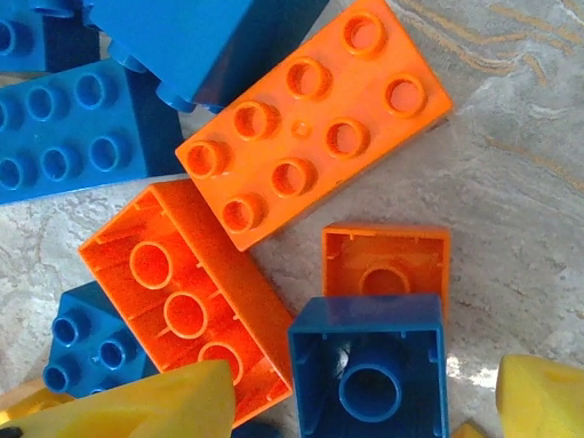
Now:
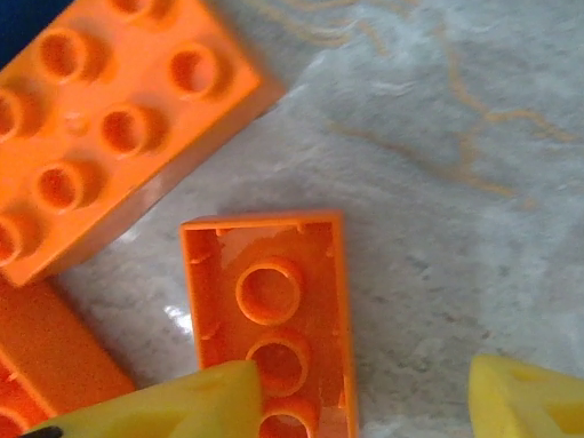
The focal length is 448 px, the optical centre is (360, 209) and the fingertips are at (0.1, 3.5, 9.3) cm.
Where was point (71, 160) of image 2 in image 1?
[296, 158]
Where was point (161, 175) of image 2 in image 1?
[358, 174]
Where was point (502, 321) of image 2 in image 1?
out of view
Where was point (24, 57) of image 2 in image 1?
[270, 78]
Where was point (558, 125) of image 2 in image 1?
out of view
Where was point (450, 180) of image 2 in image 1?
out of view
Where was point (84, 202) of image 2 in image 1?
[303, 191]
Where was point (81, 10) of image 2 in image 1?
[318, 44]
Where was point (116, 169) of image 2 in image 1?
[327, 168]
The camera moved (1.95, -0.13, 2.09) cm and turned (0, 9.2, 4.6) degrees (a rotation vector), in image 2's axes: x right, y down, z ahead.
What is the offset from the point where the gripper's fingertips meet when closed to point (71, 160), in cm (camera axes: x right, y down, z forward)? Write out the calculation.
Match in image 1: (296, 158)
Lens distortion: small
Corrected for the turn = (296, 158) rotated by (0, -9.2, -4.6) degrees = (216, 165)
Disparity in x = 216 - 71 = 145 px
Pixels from centre = 216 - 360 = -144 px
Depth = (focal length * move right - pixels from centre * move ahead) / disparity = (448 * 1.95 - (-144) * 2.09) / 145 = (873.6 - (-300.96)) / 145 = 1174.56 / 145 = 8.1 cm
Right of the camera = (x - centre x) * depth / focal length = (71 - 360) * 8.1 / 448 = -5.2 cm
Down from the camera = (y - centre y) * depth / focal length = (160 - 209) * 8.1 / 448 = -0.9 cm
From the fingertips = (right, down, depth) - fingertips = (-5.2, -0.9, 8.1) - (0.1, 3.5, 9.3) = (-5.3, -4.4, -1.2) cm
Is that point where the fingertips would close? no
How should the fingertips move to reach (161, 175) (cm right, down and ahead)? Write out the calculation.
Match in image 1: (358, 174)
Lens distortion: small
Corrected for the turn = (358, 174) rotated by (0, -9.2, -4.6) degrees = (283, 177)
Disparity in x = 283 - 161 = 122 px
Pixels from centre = 283 - 360 = -77 px
Depth = (focal length * move right - pixels from centre * move ahead) / disparity = (448 * 1.95 - (-77) * 2.09) / 122 = (873.6 - (-160.93)) / 122 = 1034.53 / 122 = 8.5 cm
Right of the camera = (x - centre x) * depth / focal length = (161 - 360) * 8.5 / 448 = -3.8 cm
Down from the camera = (y - centre y) * depth / focal length = (175 - 209) * 8.5 / 448 = -0.6 cm
From the fingertips = (right, down, depth) - fingertips = (-3.8, -0.6, 8.5) - (0.1, 3.5, 9.3) = (-3.9, -4.1, -0.8) cm
Is that point where the fingertips would close? no
